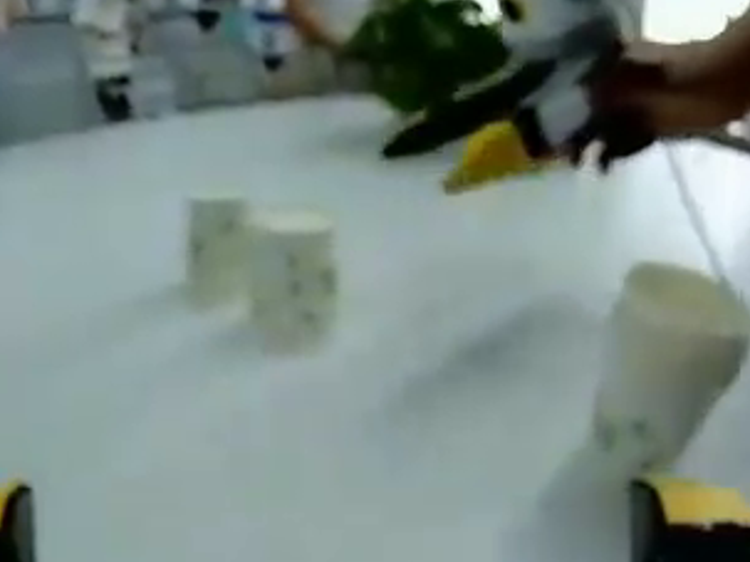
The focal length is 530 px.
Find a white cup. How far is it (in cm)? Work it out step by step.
Pixel: (219, 219)
Edge pixels: (216, 196), (216, 303)
Span in pixels = 303 - 196 = 107 px
Real span ≈ 8.2 cm
Depth = focal length × real span / span in pixels = 530 × 8.2 / 107 = 40.6 cm
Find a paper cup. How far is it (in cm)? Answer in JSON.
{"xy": [679, 330], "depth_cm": 17.7}
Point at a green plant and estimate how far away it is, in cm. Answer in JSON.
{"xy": [422, 45], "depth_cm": 74.7}
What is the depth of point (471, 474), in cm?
25.0
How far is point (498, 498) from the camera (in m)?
0.233
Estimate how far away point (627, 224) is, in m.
0.615
